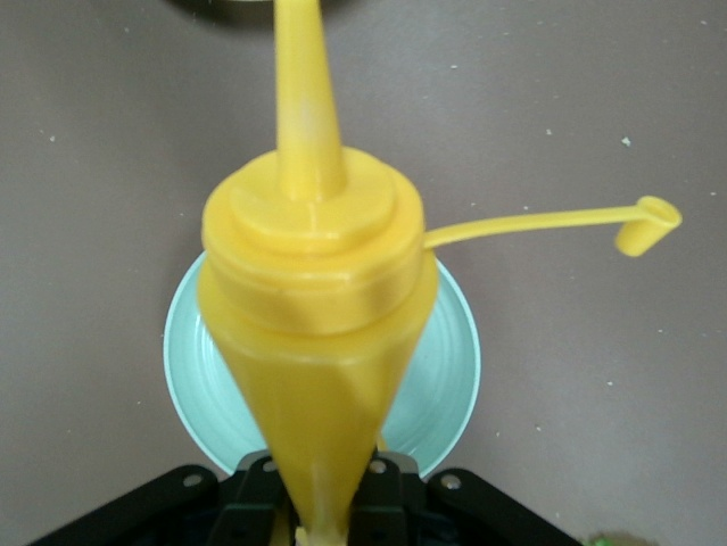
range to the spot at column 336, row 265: 7.1 cm
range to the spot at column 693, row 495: 30.3 cm
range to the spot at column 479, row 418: 30.2 cm
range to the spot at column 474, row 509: 9.9 cm
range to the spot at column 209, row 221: 7.4 cm
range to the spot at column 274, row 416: 8.3 cm
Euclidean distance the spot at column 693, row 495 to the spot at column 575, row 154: 25.2 cm
